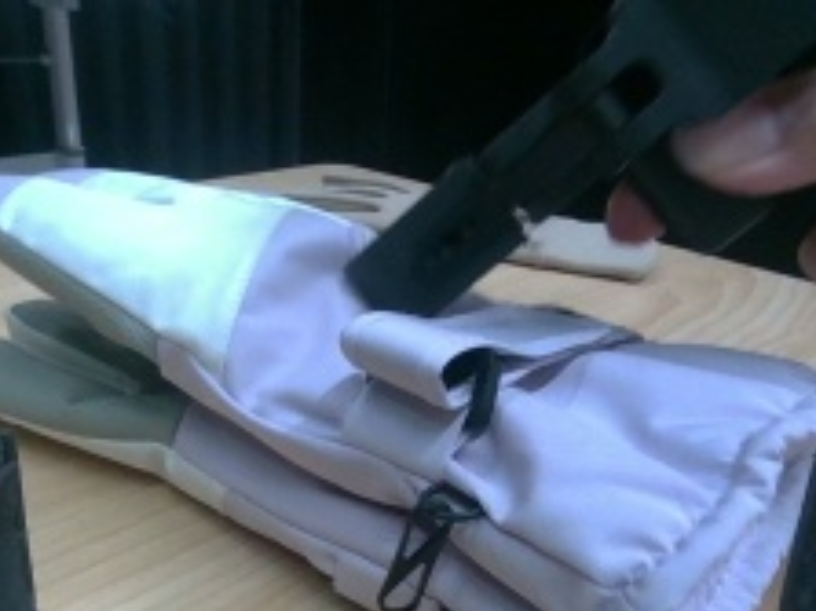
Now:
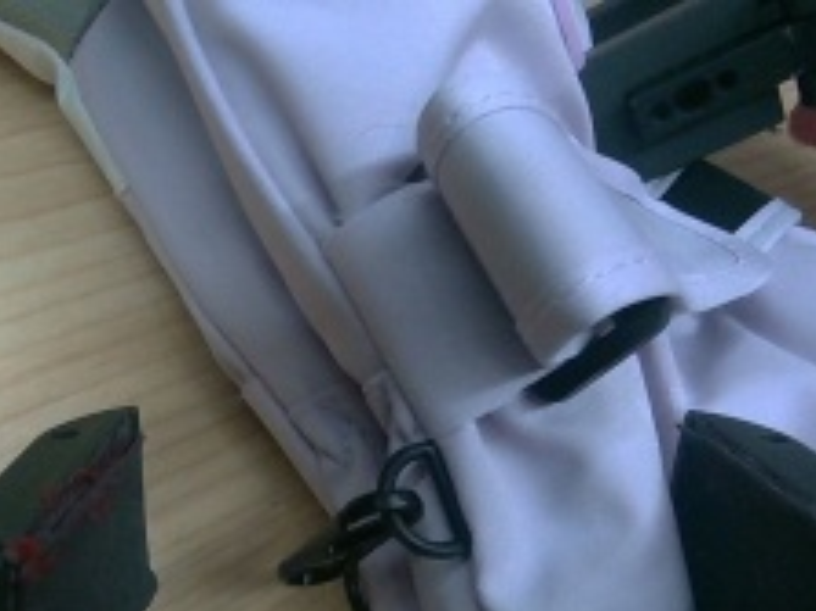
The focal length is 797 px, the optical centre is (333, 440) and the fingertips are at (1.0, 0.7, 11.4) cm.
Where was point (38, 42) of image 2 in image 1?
[148, 443]
